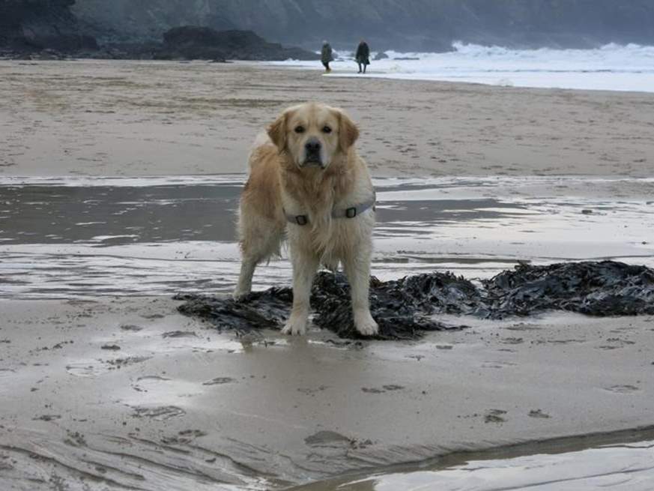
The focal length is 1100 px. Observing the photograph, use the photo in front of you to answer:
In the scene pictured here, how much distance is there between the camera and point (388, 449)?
370 centimetres

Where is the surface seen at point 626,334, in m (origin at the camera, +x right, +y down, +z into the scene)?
(1.43, 0.43, 5.24)

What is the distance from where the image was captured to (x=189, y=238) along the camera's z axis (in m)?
8.12

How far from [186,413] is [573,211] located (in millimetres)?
6389

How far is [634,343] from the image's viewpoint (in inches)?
200

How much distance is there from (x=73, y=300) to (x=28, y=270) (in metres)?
1.00

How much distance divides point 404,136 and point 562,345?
1033 centimetres

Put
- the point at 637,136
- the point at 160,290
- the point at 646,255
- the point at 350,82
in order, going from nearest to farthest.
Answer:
the point at 160,290 → the point at 646,255 → the point at 637,136 → the point at 350,82

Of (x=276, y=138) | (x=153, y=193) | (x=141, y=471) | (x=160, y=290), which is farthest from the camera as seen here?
(x=153, y=193)

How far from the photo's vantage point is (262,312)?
5.73 meters

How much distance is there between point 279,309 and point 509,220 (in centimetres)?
366

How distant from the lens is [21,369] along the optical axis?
4.43 metres

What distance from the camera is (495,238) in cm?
821

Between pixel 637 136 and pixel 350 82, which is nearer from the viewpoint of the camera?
pixel 637 136

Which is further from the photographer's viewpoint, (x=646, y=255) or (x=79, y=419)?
(x=646, y=255)

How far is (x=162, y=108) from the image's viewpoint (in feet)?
60.5

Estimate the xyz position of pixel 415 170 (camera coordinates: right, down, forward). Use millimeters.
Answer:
(1005, -852, 12462)

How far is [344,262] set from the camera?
5.46m

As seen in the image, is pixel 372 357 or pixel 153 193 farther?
pixel 153 193

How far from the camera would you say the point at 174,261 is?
7288 millimetres

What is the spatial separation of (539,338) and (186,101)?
15.7m

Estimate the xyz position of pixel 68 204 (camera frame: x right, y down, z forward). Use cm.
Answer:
(-227, -36, 960)

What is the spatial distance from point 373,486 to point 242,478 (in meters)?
0.41
